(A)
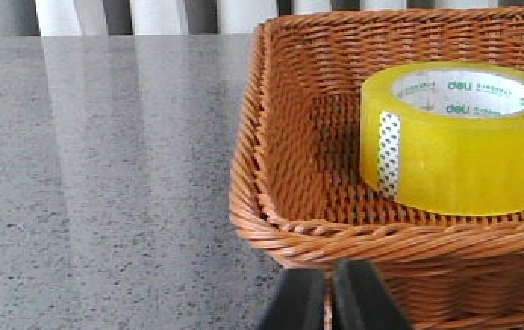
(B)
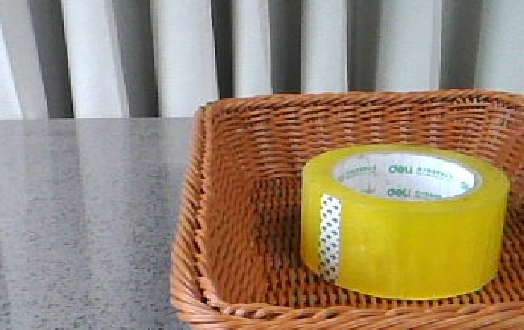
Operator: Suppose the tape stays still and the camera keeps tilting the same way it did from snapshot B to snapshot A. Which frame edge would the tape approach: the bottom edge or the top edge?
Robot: the top edge
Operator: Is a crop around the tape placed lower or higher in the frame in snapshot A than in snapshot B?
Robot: higher
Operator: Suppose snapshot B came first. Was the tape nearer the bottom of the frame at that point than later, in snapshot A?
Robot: yes
